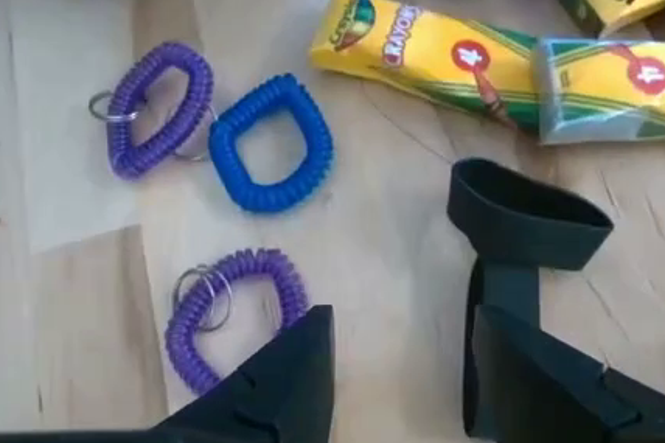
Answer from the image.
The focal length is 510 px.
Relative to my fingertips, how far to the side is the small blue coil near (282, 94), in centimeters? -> 4.4 centimeters to the left
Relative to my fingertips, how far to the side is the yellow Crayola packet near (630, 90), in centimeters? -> 7.9 centimeters to the right
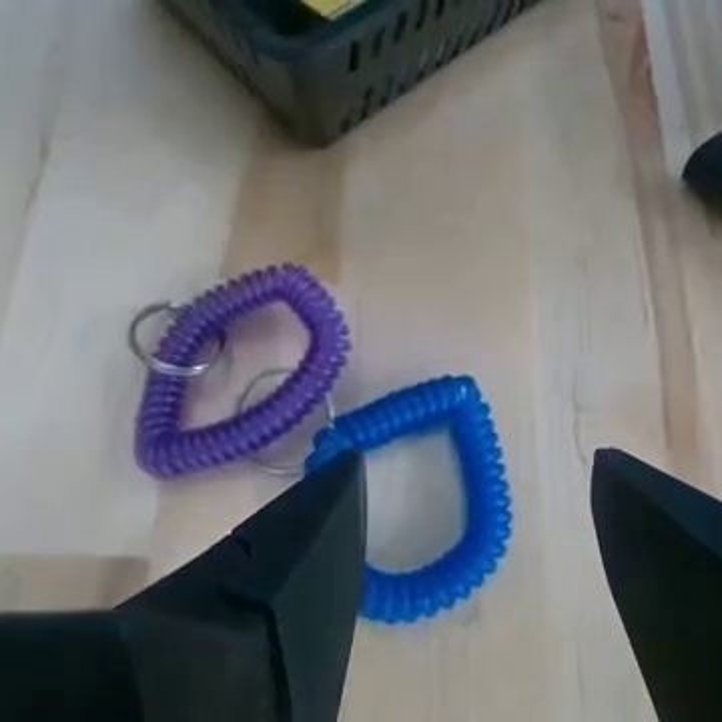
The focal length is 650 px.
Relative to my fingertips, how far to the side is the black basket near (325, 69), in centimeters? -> 3.4 centimeters to the left
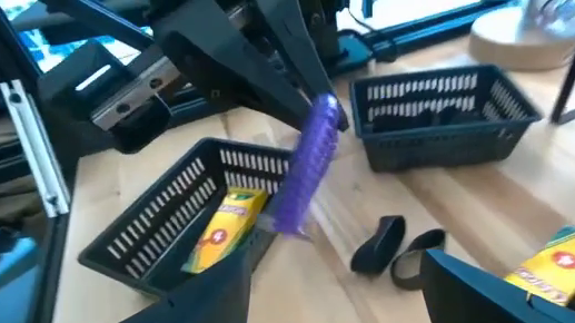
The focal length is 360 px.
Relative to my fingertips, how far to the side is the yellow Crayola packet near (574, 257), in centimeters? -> 16.6 centimeters to the right
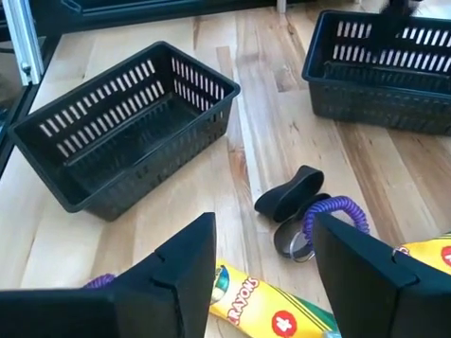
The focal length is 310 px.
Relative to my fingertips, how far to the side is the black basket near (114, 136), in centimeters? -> 13.5 centimeters to the left
